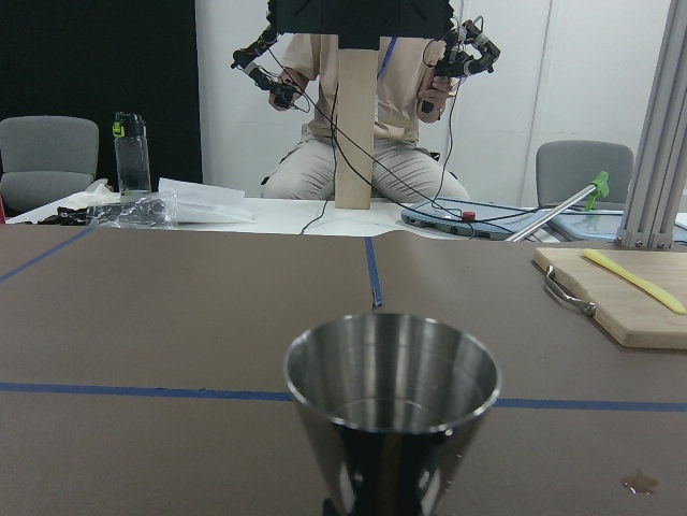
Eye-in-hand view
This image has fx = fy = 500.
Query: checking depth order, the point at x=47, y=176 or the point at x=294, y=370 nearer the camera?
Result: The point at x=294, y=370 sits closer.
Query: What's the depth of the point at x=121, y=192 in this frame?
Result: About 115.9 cm.
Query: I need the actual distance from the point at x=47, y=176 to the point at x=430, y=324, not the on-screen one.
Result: approx 248.0 cm
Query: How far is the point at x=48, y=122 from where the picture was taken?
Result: 222.9 cm or so.
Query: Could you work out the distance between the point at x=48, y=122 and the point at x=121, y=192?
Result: 141.8 cm or so.
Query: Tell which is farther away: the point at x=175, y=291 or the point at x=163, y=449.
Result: The point at x=175, y=291 is more distant.
